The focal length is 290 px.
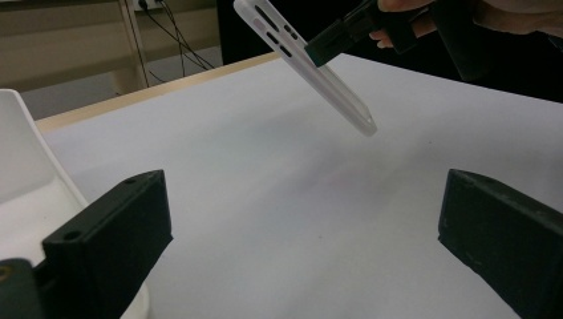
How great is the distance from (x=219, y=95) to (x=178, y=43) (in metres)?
1.517

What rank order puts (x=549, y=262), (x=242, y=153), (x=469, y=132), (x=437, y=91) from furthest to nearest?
(x=437, y=91) → (x=469, y=132) → (x=242, y=153) → (x=549, y=262)

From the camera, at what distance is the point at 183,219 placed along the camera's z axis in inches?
9.88

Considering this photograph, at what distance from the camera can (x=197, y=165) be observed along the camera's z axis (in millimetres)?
315

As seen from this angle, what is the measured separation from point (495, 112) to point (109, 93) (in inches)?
93.15

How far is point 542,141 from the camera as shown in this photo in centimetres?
37.1

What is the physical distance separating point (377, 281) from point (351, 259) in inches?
0.93

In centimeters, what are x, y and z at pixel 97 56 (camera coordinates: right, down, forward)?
(-96.9, -54.6, 151.0)

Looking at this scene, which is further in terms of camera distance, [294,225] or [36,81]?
[36,81]

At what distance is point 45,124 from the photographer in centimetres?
42.8

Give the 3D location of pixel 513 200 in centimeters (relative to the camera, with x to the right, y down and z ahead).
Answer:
(5.7, 1.0, 7.0)

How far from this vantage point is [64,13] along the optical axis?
4.390ft

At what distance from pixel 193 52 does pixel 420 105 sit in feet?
5.538

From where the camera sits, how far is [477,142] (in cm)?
36.4

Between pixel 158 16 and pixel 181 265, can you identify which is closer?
pixel 181 265

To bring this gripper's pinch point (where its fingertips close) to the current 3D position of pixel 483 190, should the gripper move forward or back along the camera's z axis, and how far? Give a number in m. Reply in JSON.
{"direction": "back", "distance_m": 0.037}

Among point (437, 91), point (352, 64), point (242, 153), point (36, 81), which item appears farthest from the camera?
point (36, 81)

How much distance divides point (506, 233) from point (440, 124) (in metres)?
0.378

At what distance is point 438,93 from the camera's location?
1.602 ft

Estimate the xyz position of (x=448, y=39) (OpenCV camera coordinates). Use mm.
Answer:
(134, -96, 228)

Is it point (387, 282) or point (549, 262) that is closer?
point (549, 262)

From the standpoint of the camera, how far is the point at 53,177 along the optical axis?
283 mm

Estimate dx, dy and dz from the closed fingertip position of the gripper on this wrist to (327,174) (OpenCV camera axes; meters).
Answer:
(0.040, 0.008, 0.193)

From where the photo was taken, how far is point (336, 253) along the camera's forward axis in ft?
0.744

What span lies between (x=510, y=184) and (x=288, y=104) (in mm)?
292

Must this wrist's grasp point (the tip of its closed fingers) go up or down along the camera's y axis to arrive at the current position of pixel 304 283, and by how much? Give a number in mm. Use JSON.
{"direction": "down", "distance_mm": 81}

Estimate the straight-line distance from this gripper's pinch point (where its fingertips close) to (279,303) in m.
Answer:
0.119
